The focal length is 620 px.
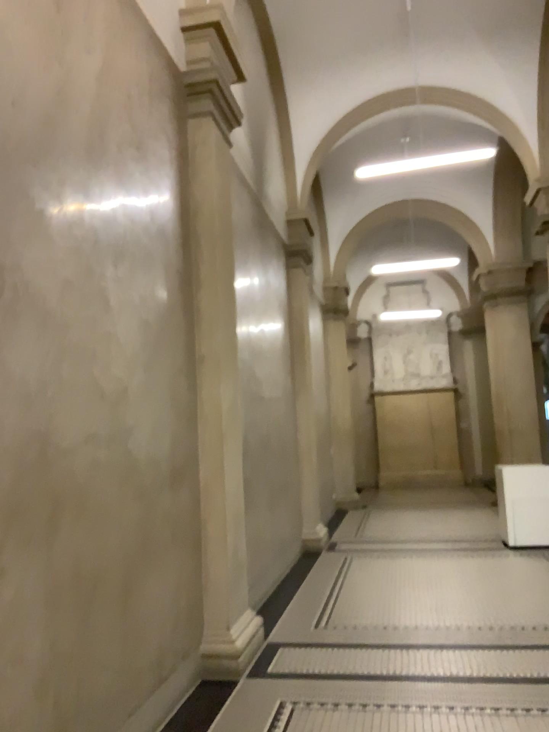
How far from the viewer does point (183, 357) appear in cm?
415

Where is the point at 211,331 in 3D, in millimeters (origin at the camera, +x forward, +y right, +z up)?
(4457, -462, 233)

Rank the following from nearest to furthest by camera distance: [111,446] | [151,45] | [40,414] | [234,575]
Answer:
[40,414] < [111,446] < [151,45] < [234,575]

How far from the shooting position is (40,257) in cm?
254

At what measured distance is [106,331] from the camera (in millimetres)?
3098

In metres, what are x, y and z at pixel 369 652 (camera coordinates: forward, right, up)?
(4.27, 0.64, -1.99)

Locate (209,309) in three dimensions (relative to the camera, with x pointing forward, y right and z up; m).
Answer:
(4.46, -0.48, 0.40)

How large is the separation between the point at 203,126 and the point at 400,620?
13.2 feet

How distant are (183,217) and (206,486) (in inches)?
74.5

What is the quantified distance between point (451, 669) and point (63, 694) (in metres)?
2.53

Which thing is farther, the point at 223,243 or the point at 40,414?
the point at 223,243

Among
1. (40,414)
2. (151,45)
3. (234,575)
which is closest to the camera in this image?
(40,414)

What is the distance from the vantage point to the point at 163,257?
3.93m

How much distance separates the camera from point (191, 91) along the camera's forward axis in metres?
4.59

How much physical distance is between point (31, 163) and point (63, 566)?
1.66 metres

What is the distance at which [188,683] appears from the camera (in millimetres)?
3832

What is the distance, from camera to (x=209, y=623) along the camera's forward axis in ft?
13.9

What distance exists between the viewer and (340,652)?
432 cm

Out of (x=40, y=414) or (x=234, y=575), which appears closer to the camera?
(x=40, y=414)

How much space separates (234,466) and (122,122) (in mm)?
2464

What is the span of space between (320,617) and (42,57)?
164 inches

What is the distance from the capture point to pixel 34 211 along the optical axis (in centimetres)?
252
